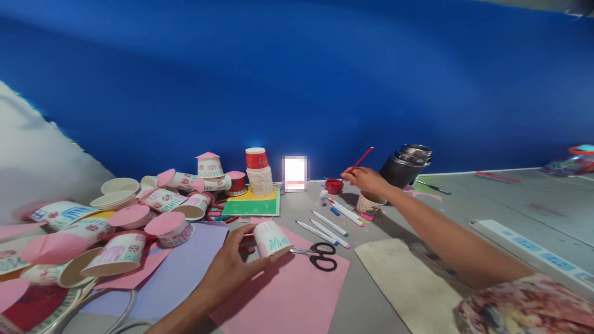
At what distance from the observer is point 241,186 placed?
47.4cm

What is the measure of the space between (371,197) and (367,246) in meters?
0.172

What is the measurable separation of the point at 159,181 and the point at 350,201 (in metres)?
0.548

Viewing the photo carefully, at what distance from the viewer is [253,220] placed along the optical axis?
394 millimetres

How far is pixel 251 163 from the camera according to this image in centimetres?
41.3

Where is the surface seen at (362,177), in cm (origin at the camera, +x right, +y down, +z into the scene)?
(17.8, 2.9, 37.1)

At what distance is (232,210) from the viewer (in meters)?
0.414

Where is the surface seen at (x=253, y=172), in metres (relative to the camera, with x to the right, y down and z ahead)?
(-0.111, 0.014, 0.430)

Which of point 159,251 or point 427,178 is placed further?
point 427,178

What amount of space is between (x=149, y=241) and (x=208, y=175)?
0.223m

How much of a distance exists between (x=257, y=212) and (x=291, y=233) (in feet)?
0.387

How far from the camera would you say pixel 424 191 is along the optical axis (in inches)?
21.41

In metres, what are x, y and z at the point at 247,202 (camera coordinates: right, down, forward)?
(-0.132, 0.139, 0.447)

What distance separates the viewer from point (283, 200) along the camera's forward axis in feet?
1.591

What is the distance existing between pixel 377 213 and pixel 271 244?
1.106 ft

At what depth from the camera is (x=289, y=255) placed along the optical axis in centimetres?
32.0

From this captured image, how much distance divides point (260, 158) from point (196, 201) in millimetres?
214

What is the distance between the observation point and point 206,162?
0.387 meters

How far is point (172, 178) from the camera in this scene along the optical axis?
37.9 centimetres
